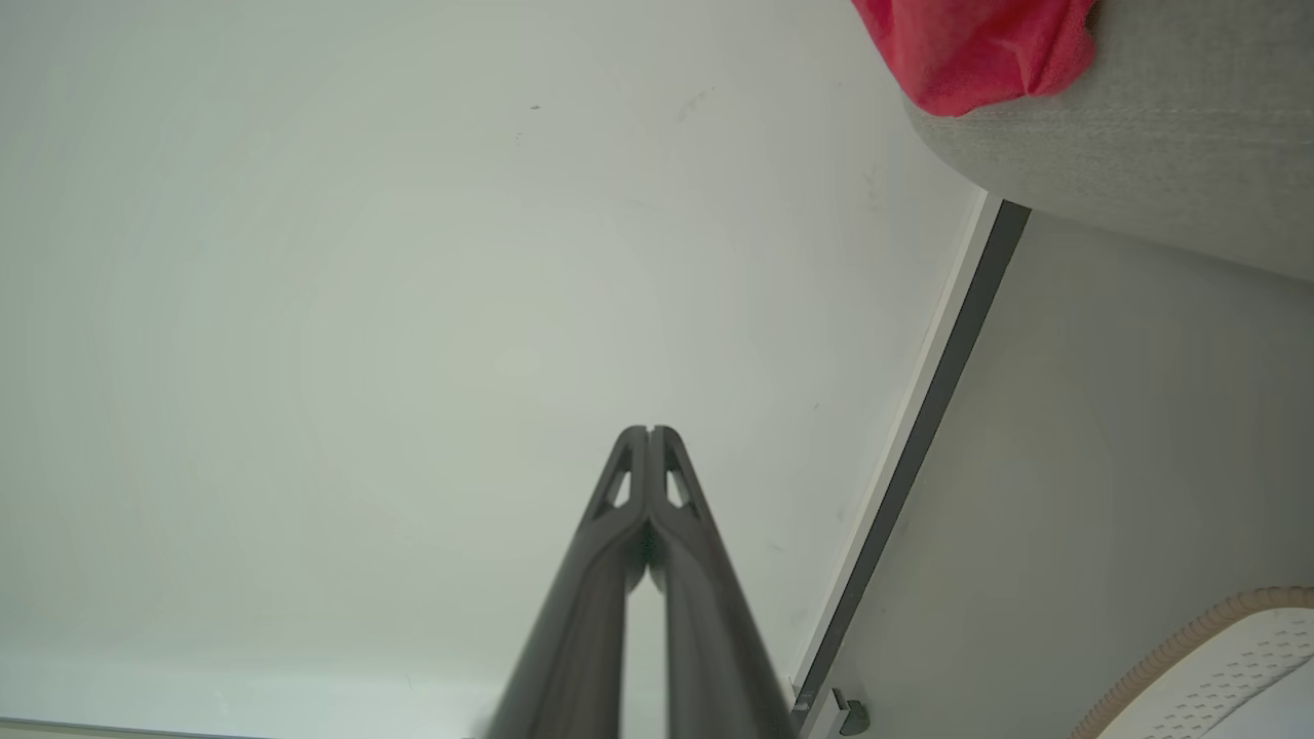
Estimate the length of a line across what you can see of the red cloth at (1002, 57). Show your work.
Real size ~ 7.8 cm
Opposite edges: (884, 57), (1092, 57)
Size in pixels = 1092 - 884 = 208 px
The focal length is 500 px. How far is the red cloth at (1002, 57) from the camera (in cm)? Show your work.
Distance from the camera = focal length * real size / size in pixels = 500 * 7.8 / 208 = 18.8 cm
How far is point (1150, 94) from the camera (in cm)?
16.4
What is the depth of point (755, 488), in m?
0.79
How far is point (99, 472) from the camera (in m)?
0.70
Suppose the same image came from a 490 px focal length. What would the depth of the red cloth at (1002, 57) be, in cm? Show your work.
Distance from the camera = focal length * real size / size in pixels = 490 * 7.8 / 208 = 18.4 cm
